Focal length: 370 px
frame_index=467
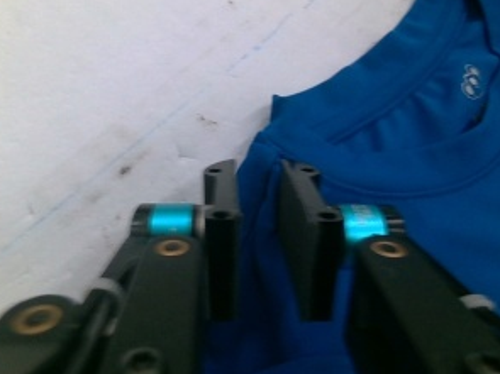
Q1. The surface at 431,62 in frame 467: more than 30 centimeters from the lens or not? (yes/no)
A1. No

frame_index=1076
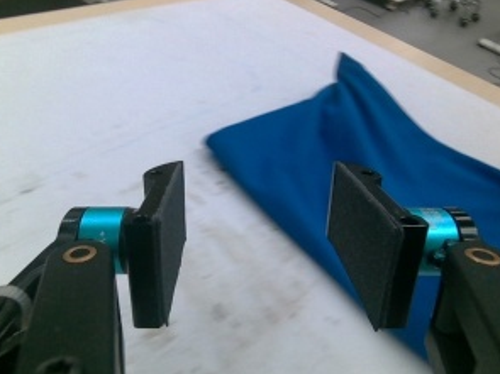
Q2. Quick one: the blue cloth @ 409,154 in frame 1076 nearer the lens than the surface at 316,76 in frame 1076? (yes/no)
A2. Yes

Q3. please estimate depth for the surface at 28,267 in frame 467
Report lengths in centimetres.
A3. ~10.0 centimeters

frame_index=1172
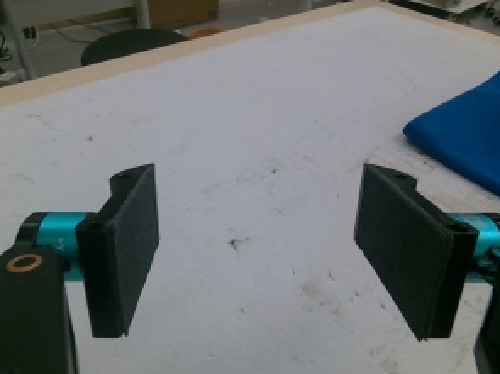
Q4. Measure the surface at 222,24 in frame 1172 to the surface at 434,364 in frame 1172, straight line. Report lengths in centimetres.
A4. ~245.4 centimeters

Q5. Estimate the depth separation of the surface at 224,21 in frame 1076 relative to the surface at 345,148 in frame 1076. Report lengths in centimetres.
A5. ~14.8 centimeters

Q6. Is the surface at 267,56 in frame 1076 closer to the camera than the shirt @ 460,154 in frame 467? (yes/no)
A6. No

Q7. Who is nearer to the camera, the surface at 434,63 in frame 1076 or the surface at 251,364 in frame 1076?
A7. The surface at 251,364 in frame 1076

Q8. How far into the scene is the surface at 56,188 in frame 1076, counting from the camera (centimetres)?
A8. ~22.3 centimeters

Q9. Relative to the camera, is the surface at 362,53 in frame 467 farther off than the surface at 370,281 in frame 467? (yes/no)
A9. Yes

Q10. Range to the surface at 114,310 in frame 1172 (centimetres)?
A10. ~7.7 centimeters

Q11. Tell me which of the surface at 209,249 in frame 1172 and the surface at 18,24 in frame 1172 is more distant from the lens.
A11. The surface at 18,24 in frame 1172

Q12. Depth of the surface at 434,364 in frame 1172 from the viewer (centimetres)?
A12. ~18.0 centimeters

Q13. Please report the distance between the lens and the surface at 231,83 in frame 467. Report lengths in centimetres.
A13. ~13.5 centimeters

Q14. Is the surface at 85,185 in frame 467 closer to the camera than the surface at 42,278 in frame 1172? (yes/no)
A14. No

